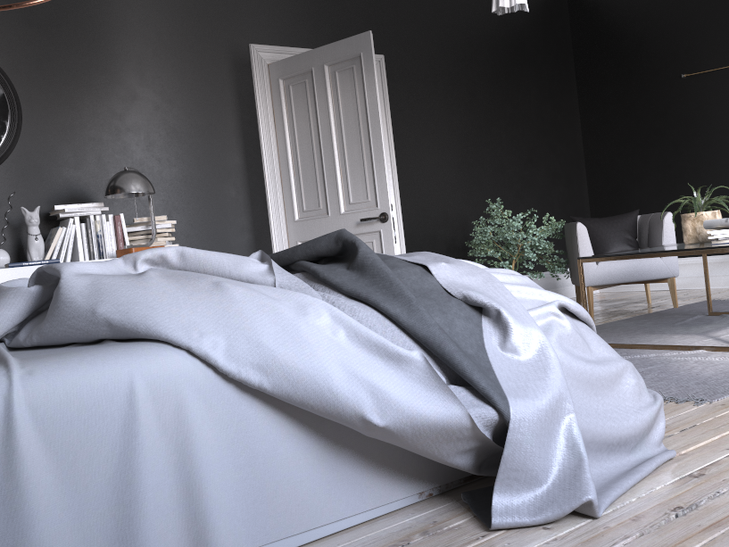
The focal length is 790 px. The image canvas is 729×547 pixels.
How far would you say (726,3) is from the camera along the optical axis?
747cm

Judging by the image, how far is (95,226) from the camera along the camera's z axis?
207 inches

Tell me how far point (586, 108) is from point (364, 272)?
7.24m

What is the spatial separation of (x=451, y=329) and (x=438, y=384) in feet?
0.77

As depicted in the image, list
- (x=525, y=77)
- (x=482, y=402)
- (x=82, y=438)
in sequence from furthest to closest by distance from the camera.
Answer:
(x=525, y=77) → (x=482, y=402) → (x=82, y=438)

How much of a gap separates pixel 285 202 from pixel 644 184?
410cm

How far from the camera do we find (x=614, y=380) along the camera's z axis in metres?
2.44

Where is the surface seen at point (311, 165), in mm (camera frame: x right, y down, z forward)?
(-422, -867, 6353)

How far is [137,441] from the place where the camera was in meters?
1.79

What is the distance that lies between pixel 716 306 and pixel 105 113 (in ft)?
16.1

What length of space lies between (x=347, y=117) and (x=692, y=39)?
395cm

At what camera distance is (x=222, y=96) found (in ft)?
20.6

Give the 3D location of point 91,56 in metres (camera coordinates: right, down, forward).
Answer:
(-1.94, -1.54, 5.66)

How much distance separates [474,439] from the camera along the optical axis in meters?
2.08

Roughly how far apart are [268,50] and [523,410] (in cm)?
511

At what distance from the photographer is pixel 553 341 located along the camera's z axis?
2.30m

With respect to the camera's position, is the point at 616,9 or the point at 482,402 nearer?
the point at 482,402

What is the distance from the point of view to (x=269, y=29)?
6552 millimetres

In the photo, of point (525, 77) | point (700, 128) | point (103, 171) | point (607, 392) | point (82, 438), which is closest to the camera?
point (82, 438)

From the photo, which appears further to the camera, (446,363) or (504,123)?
(504,123)

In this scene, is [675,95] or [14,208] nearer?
[14,208]

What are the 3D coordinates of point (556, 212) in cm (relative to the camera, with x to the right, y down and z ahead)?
(210, -66, 861)

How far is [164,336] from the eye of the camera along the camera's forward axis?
6.20 feet
